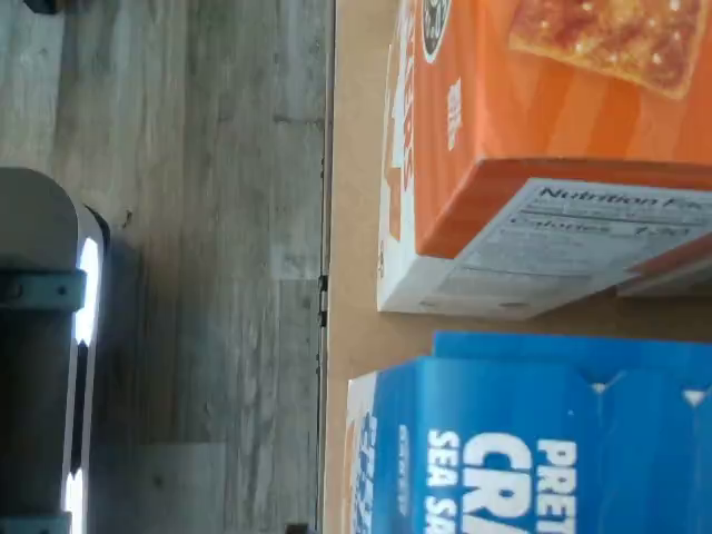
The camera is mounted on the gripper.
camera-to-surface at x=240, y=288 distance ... 1050 mm
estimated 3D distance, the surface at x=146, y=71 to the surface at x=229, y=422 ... 582 mm
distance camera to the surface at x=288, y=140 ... 1102 mm
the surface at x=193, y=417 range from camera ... 1008 mm
